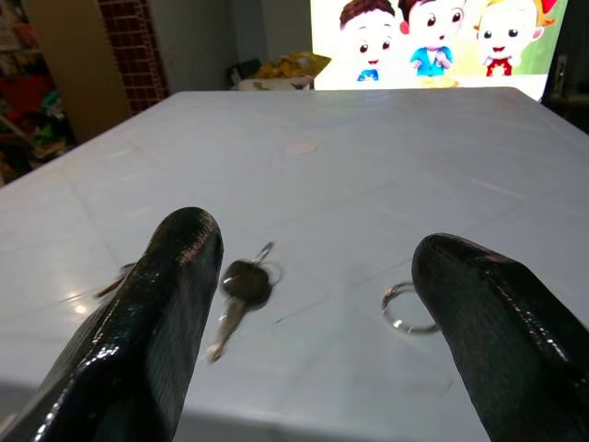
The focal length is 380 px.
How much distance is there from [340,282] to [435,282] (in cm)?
19.5

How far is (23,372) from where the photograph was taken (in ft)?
0.816

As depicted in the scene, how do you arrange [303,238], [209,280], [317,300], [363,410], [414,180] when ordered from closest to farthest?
[209,280] < [363,410] < [317,300] < [303,238] < [414,180]

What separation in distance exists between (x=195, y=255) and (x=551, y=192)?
1.334ft

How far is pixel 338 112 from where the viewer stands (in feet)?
2.644

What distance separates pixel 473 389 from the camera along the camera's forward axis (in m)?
0.079

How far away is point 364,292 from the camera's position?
276 mm

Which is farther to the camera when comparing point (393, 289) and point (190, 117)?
point (190, 117)

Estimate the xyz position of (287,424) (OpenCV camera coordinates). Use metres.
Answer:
(-0.005, 0.109, 0.203)

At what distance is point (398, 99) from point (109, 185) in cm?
64.4

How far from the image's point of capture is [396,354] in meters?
0.228

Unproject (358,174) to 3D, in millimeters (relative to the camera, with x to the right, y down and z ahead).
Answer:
(75, -56, 455)

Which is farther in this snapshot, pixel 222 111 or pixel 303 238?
pixel 222 111

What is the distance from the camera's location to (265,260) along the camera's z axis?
0.318 metres

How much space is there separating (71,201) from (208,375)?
13.45 inches

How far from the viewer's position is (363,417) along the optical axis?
0.200 m

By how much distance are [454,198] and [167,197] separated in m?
0.319

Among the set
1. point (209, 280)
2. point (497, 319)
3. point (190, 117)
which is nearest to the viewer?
point (497, 319)

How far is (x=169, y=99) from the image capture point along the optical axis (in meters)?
0.934

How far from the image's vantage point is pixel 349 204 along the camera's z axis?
0.392 m

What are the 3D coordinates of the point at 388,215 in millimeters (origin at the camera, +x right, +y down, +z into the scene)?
(89, -5, 365)

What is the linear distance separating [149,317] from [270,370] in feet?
0.603
